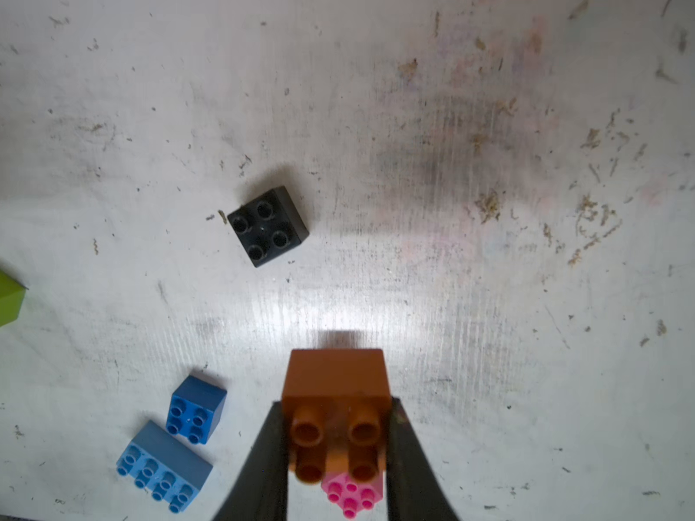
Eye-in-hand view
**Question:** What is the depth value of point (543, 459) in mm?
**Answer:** ~205 mm.

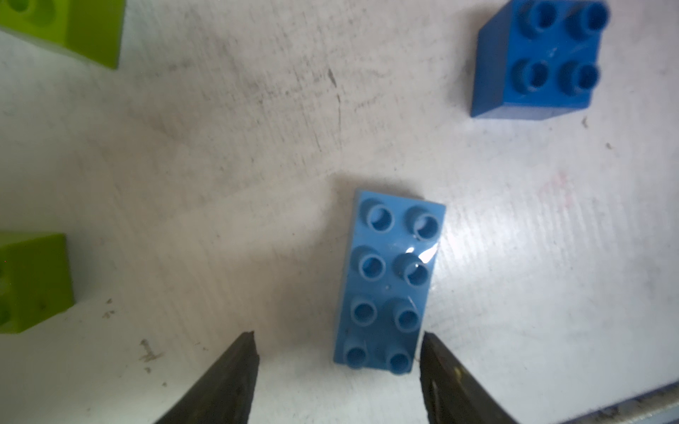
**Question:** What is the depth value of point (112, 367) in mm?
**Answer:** ~110 mm.

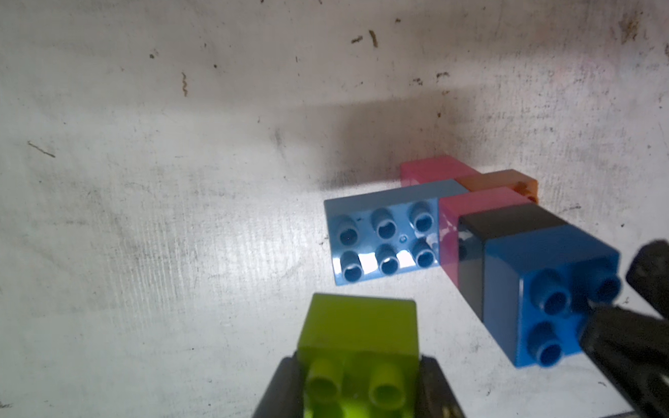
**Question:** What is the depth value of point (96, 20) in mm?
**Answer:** ~157 mm.

